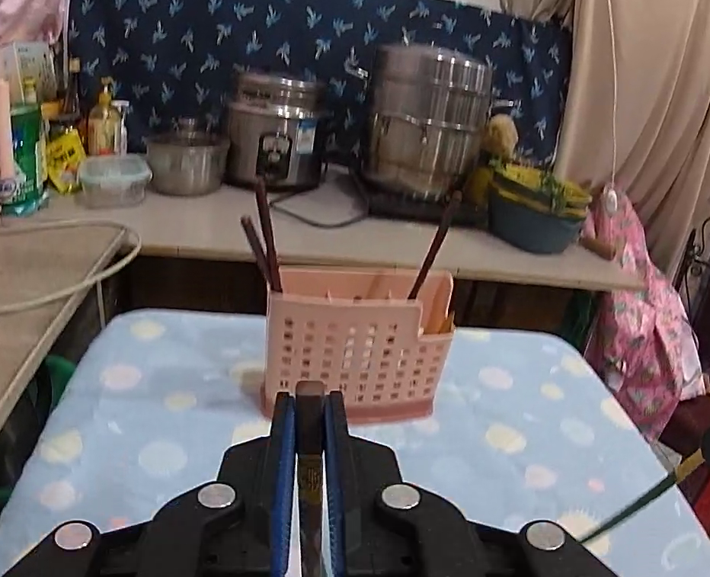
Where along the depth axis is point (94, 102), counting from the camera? Roughly 0.956 metres.
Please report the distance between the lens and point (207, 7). Roughly 1.026 metres.
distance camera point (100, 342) Roughly 0.518 metres.
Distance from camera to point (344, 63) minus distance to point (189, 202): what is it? Roughly 0.253 metres.
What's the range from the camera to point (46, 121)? Roughly 0.846 metres.
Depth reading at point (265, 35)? Roughly 1.090 metres.
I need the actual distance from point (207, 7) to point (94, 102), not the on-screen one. Roughly 0.389 metres.
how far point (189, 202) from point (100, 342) Roughly 0.460 metres.
